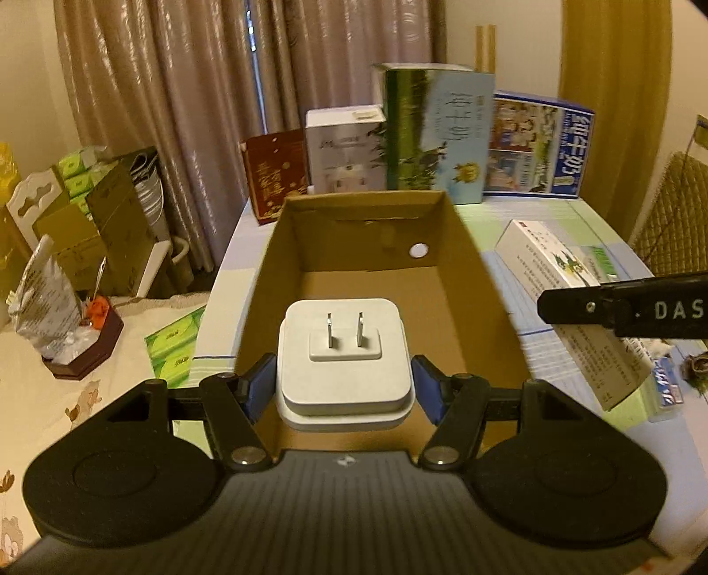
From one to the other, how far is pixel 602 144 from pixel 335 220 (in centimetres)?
80.6

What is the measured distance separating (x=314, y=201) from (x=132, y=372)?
2.130 ft

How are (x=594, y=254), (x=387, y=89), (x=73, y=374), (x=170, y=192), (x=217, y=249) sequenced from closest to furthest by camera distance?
(x=594, y=254) → (x=387, y=89) → (x=73, y=374) → (x=170, y=192) → (x=217, y=249)

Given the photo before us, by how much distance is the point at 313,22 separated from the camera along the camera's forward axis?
1060mm

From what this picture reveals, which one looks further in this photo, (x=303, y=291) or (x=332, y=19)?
(x=332, y=19)

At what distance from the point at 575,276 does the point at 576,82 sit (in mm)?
751

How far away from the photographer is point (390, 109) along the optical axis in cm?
49.3

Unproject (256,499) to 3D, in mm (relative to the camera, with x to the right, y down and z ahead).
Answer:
(-16, 38, 47)

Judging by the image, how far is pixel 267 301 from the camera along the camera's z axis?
320 millimetres

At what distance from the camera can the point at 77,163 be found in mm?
868

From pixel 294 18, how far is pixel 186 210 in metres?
1.048

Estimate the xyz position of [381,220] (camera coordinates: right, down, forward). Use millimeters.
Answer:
(48, -81, 435)

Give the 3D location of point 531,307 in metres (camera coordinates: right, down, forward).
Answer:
(0.264, 0.038, 0.417)

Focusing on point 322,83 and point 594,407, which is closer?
point 594,407

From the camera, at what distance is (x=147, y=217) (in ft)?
4.027

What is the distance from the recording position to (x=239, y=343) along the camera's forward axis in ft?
0.778

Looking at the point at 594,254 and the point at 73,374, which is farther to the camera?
the point at 73,374

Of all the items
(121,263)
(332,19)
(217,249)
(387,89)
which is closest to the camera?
(387,89)

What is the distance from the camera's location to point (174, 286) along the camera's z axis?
1373 millimetres

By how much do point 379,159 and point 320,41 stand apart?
99.6cm

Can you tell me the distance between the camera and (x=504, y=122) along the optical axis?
54.9cm

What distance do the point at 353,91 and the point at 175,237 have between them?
1.122 metres

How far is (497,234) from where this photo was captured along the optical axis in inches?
21.60
